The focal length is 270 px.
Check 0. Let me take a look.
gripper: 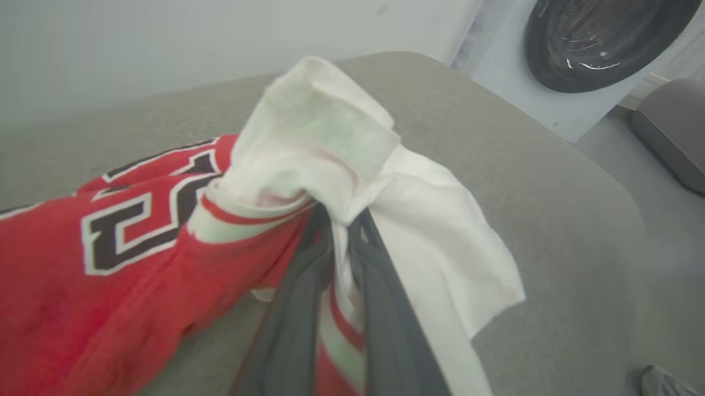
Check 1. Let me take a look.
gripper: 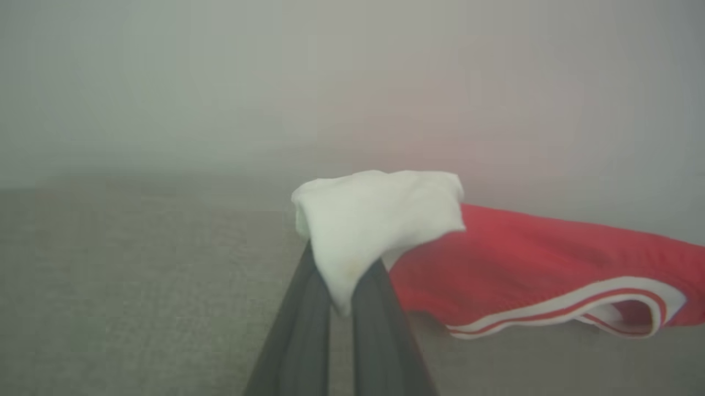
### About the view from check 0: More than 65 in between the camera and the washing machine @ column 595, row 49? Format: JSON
{"answer": false}

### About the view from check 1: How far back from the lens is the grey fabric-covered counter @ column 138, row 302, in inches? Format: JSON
{"answer_in": 6.5}

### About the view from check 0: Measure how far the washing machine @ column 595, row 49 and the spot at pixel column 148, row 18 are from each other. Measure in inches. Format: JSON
{"answer_in": 42.1}

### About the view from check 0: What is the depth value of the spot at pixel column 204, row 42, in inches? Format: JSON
{"answer_in": 16.4}

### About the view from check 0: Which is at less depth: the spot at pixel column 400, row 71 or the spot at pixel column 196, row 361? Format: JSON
{"answer": "spot at pixel column 196, row 361"}

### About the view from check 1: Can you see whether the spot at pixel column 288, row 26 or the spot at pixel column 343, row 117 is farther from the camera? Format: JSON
{"answer": "spot at pixel column 343, row 117"}

